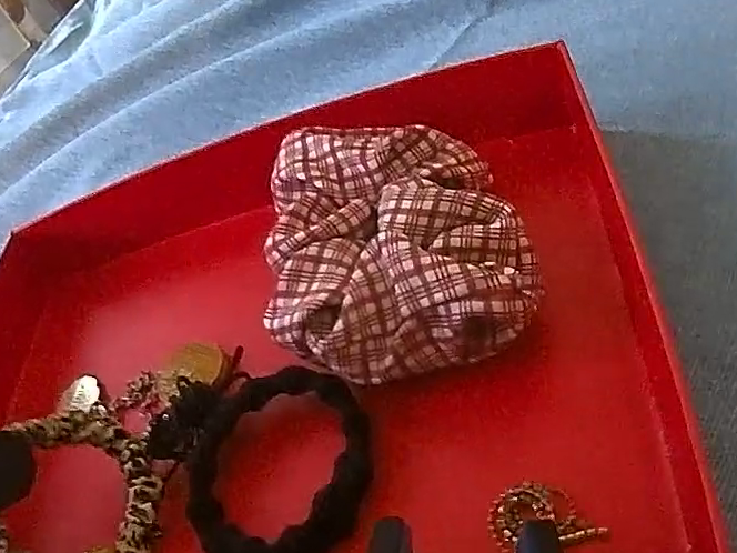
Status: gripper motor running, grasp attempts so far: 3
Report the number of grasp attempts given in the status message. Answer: 3 attempts
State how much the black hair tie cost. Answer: The photo can't show what the black hair tie cost.
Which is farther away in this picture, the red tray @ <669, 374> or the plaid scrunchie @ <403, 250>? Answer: the plaid scrunchie
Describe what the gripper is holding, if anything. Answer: The gripper doesn't appear to be holding anything.
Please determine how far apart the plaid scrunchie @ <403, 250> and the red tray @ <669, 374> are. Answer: 6.9 centimeters
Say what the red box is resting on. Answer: Blue and grey fabric
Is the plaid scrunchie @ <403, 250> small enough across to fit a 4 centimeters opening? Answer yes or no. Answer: no
